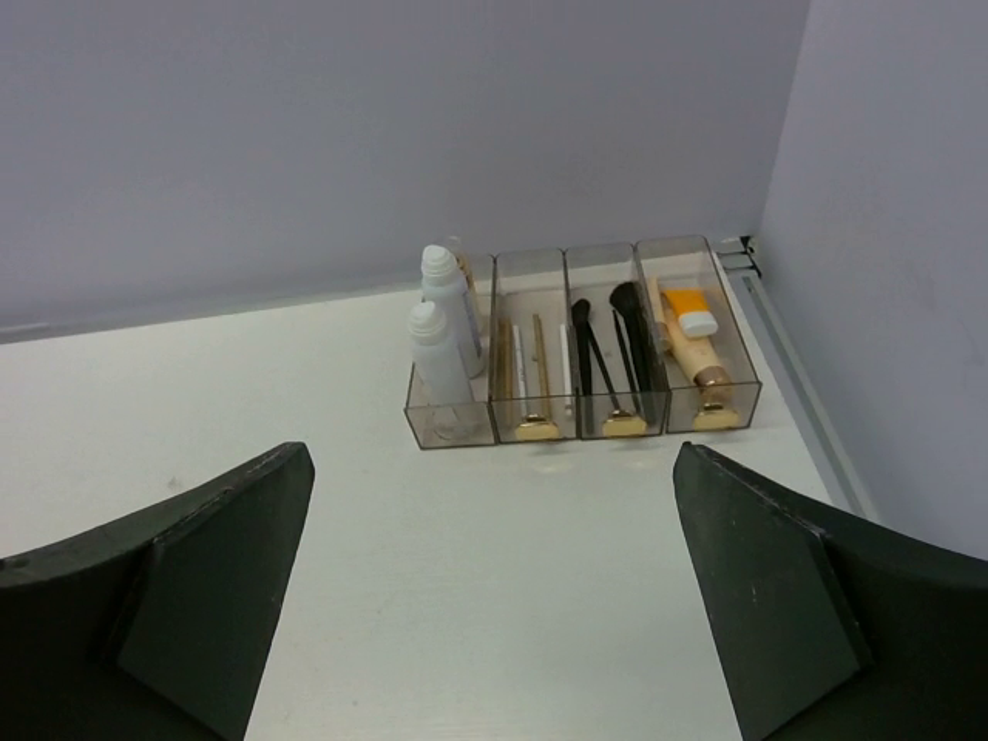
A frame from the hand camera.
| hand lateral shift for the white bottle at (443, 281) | 4.4cm to the left |
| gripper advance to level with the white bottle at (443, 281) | 34.5cm |
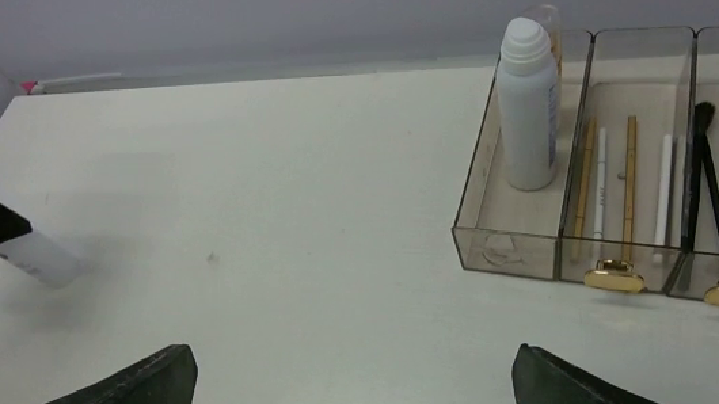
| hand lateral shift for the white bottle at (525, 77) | 12.2cm to the right |
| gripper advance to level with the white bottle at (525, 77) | 27.4cm |
